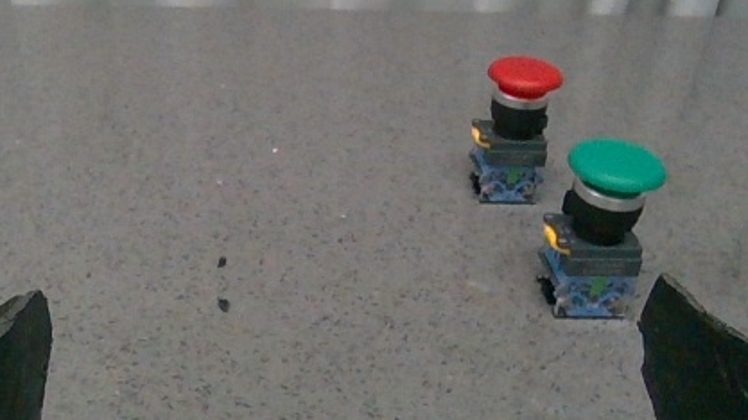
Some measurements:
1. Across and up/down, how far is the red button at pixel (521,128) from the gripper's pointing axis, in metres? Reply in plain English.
The in-plane displacement from the gripper axis to the red button at pixel (521,128) amounts to 0.126 metres to the right and 0.107 metres down.
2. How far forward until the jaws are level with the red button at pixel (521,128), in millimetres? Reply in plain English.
Measured along the approach axis, the fingertips are short of the red button at pixel (521,128) by 259 millimetres.
